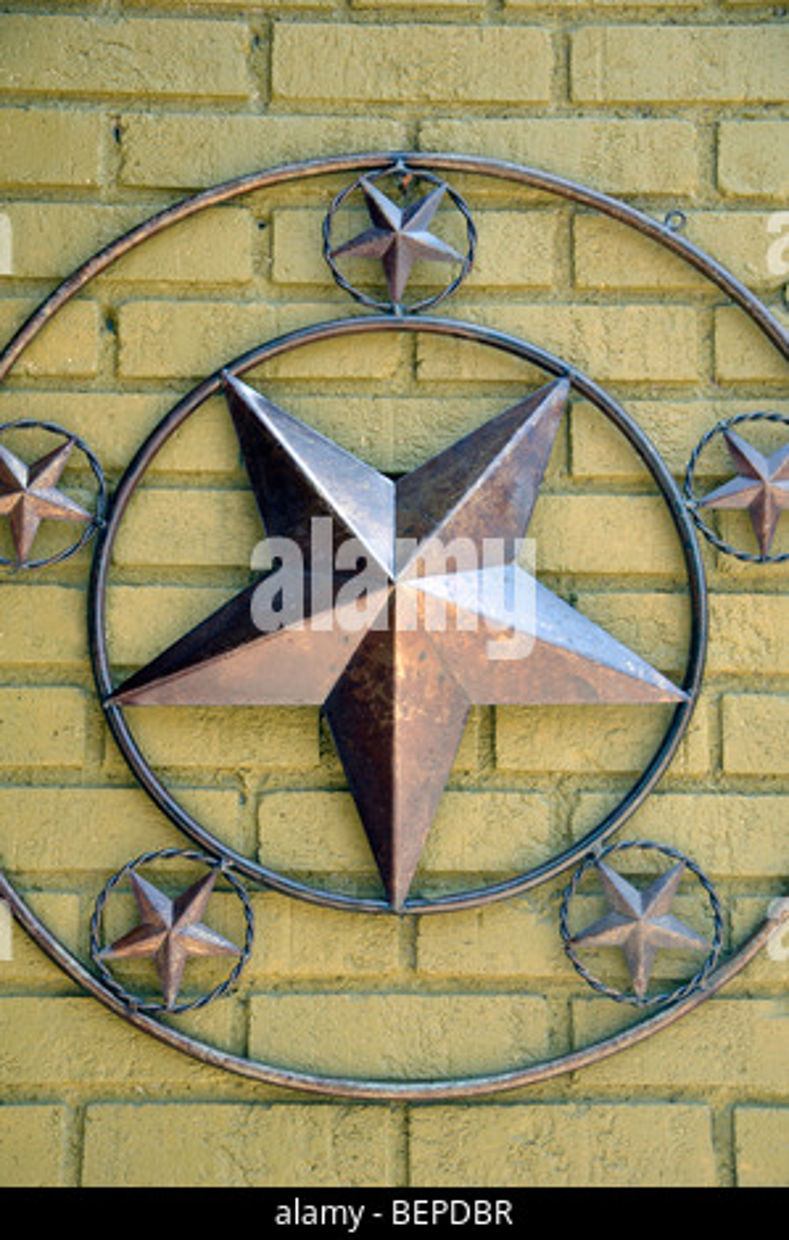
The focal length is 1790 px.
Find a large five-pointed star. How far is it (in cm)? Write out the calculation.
Location: (402, 618)
Endpoints: (117, 703), (518, 550)
Apparent size = sqrt((518 - 117)^2 + (703 - 550)^2) = 429 px
Actual size ≈ 28.2 cm
Depth = focal length * actual size / apparent size = 1790 * 28.2 / 429 = 117.7 cm
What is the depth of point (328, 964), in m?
1.196
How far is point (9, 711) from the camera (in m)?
1.213
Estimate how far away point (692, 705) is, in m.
1.196
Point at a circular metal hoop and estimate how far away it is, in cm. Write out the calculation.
Location: (507, 349)
Endpoints: (91, 639), (703, 576)
Apparent size = sqrt((703 - 91)^2 + (639 - 576)^2) = 615 px
Actual size ≈ 41.2 cm
Depth = focal length * actual size / apparent size = 1790 * 41.2 / 615 = 119.9 cm
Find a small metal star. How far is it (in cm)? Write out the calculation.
Location: (170, 932)
Endpoints: (154, 961), (212, 871)
Apparent size = sqrt((212 - 154)^2 + (961 - 871)^2) = 107 px
Actual size ≈ 7.0 cm
Depth = focal length * actual size / apparent size = 1790 * 7.0 / 107 = 117.1 cm
